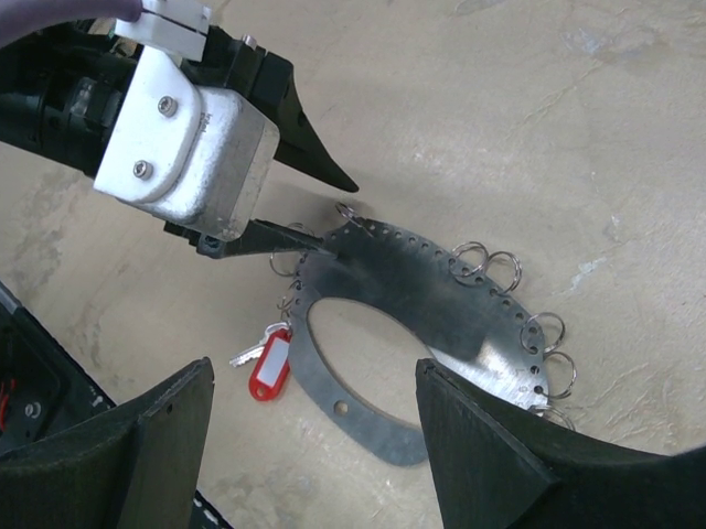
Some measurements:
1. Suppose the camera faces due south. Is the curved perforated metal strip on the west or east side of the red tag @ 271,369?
west
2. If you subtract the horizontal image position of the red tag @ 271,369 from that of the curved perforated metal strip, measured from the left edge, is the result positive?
yes
